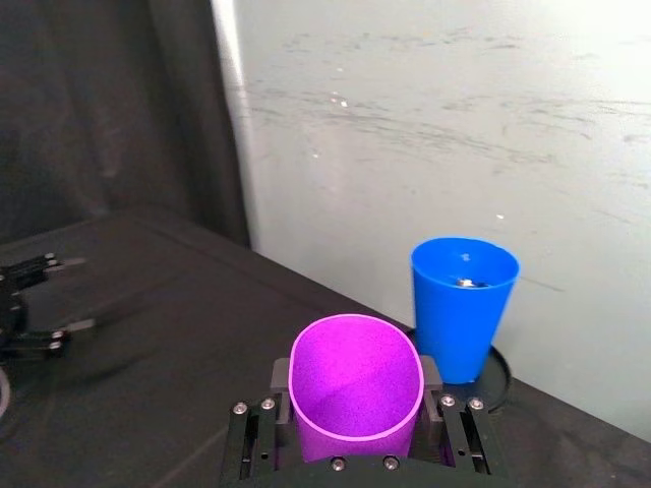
From the camera, how far is the blue cup seen at column 463, row 305? Use centimetres. -> 22.0
how far away is the purple cup seen at column 356, row 392 from the camera in this shot
Use centimetres. -> 17.3
Which is farther out, the spot at column 290, row 232 or the spot at column 538, row 89? -> spot at column 290, row 232
Tell me the distance between the camera and the spot at column 356, row 150. Use centimetres. -> 76.3
What is the depth value of the spot at column 211, row 382? Use centimetres. -> 39.4
Is the spot at column 263, row 218 nearer to the point the photo was taken from than the spot at column 529, row 94? -> Nope
How far apart, point to point, are the purple cup seen at column 356, row 392 and the spot at column 356, row 150? Use centimetres. -> 64.0
How distant is the spot at column 538, row 89 from the spot at column 290, row 232? Use centimetres. -> 65.1
